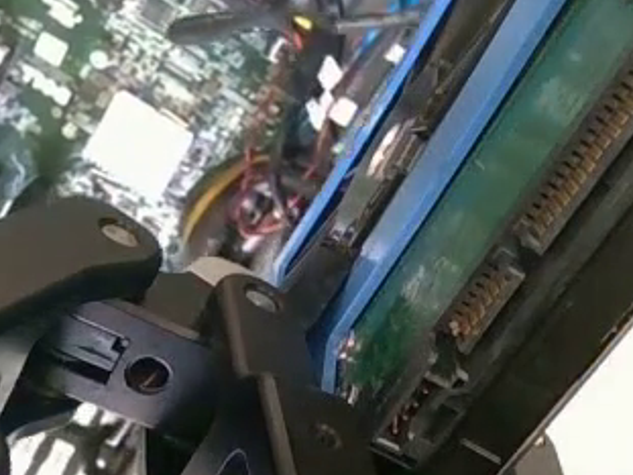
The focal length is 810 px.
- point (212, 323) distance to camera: 4.4 inches
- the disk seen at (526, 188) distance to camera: 4.0 inches
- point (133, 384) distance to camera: 4.4 inches
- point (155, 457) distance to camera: 4.3 inches
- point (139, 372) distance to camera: 4.3 inches
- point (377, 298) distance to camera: 4.9 inches
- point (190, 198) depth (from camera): 15.9 inches
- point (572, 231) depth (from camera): 3.9 inches
